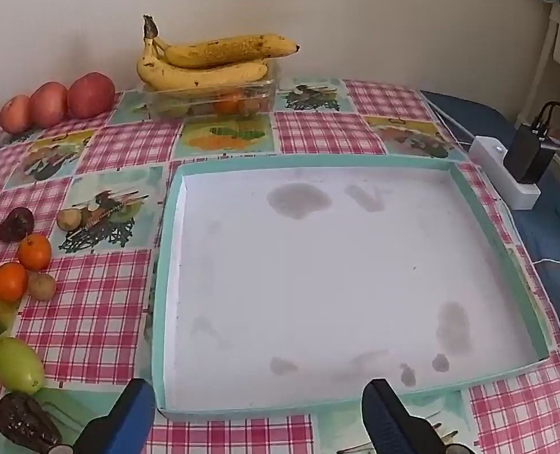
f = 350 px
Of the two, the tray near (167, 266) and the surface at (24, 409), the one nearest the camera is the surface at (24, 409).
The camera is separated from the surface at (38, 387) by 7.4 inches.
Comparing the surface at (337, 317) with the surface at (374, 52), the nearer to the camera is the surface at (337, 317).
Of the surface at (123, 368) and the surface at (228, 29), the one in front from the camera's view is the surface at (123, 368).
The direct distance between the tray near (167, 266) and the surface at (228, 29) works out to 17.1 inches.
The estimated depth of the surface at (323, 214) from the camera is 12.9 inches.
